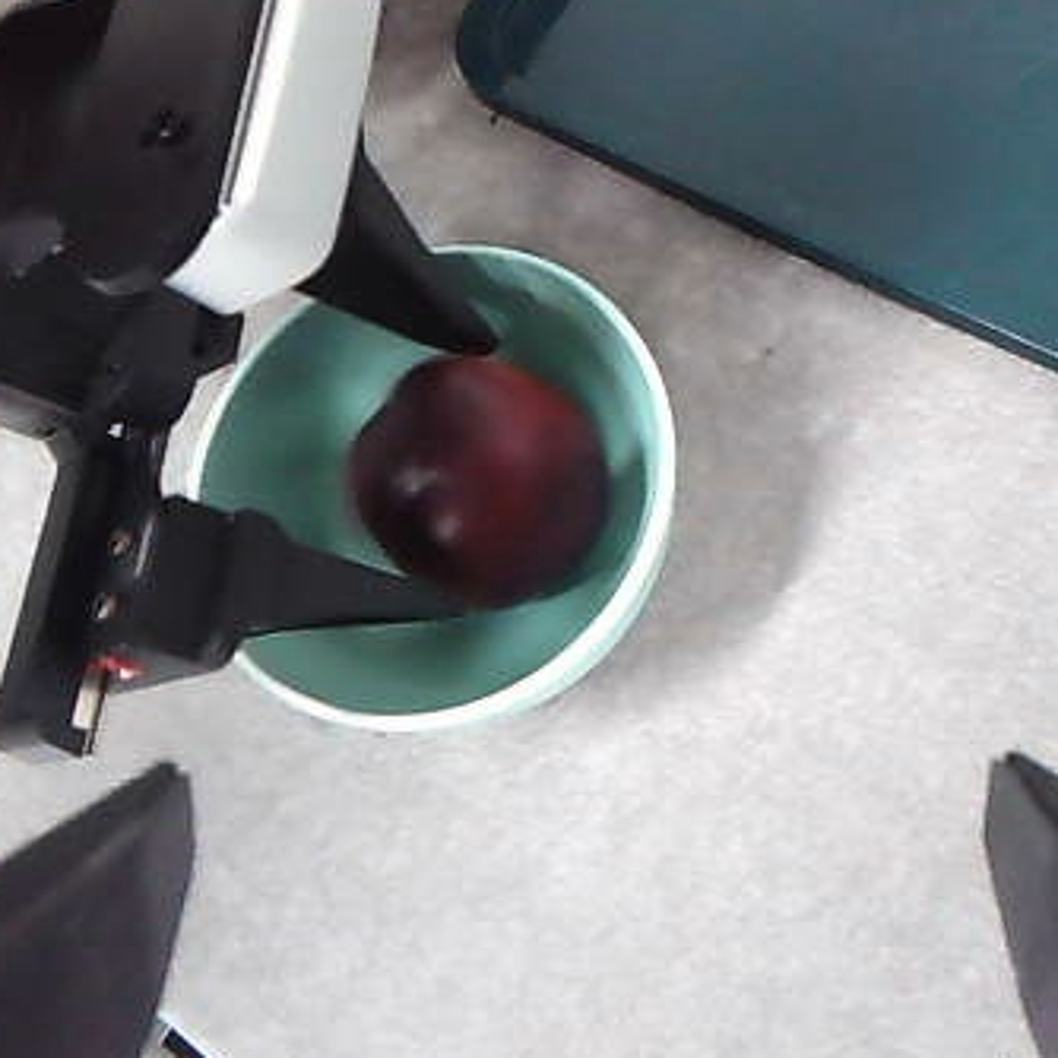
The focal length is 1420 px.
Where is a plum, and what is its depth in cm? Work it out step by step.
Location: (479, 476)
Edges: (371, 417), (595, 541)
Size in the image = √((595 - 371)² + (541 - 417)²) = 256 px
Real size ≈ 6.1 cm
Distance = focal length × real size / size in the image = 1420 × 6.1 / 256 = 33.8 cm
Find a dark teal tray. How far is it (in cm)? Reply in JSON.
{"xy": [1012, 52], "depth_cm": 39.1}
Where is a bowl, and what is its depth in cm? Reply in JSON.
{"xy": [628, 546], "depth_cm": 34.4}
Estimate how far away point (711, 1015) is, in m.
0.325
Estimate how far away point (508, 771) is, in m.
0.358
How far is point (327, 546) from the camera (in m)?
0.371
